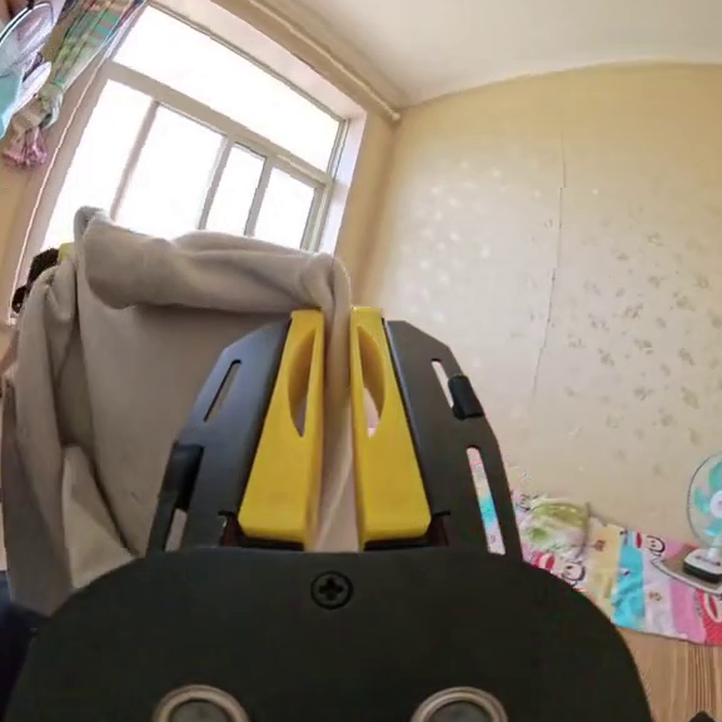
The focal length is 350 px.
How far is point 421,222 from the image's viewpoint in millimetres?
2512

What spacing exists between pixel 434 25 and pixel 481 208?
56.52 inches

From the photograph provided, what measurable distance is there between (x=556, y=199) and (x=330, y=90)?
191.7cm

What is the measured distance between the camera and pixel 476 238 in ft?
7.32

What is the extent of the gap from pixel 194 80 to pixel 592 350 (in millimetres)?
3002

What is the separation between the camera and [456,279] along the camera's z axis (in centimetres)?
230.3

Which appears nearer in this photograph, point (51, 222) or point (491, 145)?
point (51, 222)

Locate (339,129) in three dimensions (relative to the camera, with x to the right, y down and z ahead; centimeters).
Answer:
(-15.7, -204.2, 267.6)

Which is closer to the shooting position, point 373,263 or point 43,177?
point 43,177

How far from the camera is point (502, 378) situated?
205.3cm

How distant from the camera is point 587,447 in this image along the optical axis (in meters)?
1.69

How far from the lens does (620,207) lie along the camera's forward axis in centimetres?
163.8

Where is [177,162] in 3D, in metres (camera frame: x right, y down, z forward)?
(-1.169, -1.257, 1.805)

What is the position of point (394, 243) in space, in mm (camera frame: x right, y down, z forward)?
(276, -918, 2651)

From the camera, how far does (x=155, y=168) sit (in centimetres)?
172.0

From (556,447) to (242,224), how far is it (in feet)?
8.10

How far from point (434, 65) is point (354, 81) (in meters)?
0.69

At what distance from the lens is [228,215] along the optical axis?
216.9 centimetres

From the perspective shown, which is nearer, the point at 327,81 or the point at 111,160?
the point at 111,160

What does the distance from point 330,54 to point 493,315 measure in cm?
230.8

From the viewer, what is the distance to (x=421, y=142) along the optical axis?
8.478 feet
